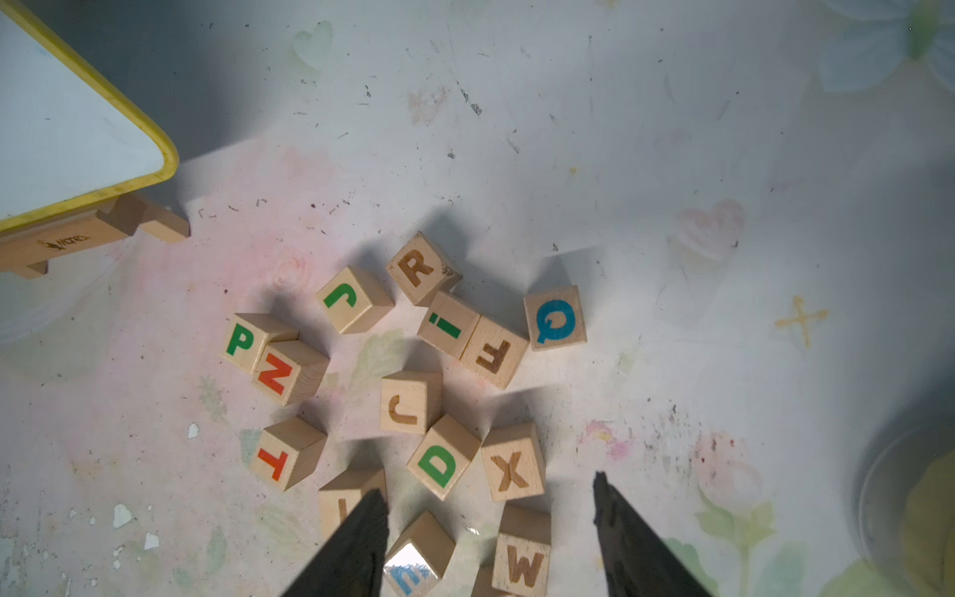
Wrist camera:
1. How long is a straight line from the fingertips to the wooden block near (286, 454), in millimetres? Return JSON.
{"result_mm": 174}
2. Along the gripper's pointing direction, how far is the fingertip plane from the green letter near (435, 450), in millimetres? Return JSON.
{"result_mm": 74}
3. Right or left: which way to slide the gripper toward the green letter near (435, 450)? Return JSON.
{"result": "left"}
